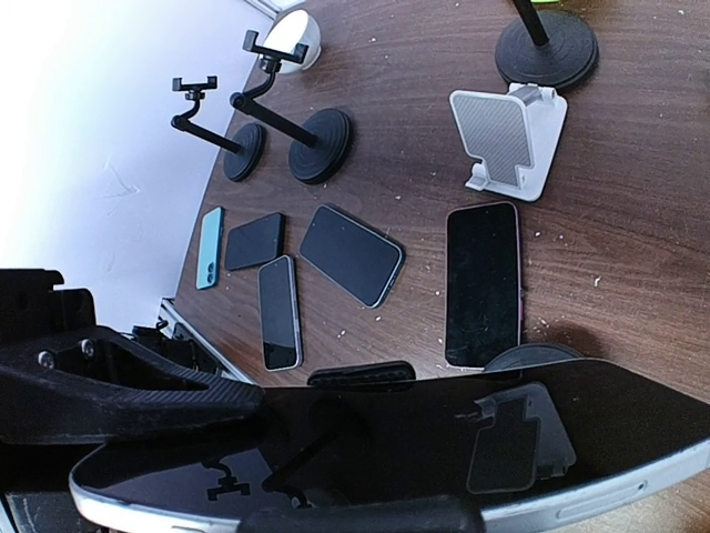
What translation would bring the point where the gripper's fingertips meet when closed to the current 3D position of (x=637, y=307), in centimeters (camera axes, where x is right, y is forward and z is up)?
(21.2, 14.3, 2.1)

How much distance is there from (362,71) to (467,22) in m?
0.166

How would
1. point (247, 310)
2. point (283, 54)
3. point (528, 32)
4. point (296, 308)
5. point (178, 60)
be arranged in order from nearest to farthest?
1. point (528, 32)
2. point (283, 54)
3. point (296, 308)
4. point (247, 310)
5. point (178, 60)

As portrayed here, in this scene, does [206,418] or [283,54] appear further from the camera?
[283,54]

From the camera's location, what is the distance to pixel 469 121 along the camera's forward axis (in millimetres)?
279

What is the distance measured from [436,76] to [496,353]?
317 millimetres

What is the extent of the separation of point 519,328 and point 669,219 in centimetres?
15.7

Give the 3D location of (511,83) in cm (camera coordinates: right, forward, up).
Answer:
(14.4, 31.2, 17.2)

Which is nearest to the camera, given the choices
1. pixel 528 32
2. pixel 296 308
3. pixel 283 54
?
pixel 528 32

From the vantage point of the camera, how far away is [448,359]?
1.070 feet

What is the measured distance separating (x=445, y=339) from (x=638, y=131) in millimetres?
259

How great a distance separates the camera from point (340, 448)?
75 millimetres

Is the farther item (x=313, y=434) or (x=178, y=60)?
(x=178, y=60)

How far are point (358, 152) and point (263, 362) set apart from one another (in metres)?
0.308

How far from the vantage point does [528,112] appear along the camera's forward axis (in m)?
0.312

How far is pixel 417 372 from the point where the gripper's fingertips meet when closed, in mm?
268

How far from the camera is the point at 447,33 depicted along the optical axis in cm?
40.4

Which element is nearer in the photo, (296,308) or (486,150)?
(486,150)

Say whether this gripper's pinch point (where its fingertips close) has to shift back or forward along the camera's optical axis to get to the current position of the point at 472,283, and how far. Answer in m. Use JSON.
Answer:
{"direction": "forward", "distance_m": 0.234}

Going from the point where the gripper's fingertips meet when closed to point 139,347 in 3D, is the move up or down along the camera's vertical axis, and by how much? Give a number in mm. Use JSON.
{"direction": "up", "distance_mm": 27}

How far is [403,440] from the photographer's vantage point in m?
0.078

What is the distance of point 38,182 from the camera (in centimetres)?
51.0

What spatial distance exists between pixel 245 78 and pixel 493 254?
735 millimetres

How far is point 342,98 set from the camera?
503 mm

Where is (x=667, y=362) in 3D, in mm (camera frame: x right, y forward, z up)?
(230, 211, -74)

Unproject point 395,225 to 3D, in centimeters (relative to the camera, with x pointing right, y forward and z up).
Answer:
(3.7, 40.1, 4.1)

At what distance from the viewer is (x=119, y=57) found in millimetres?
558
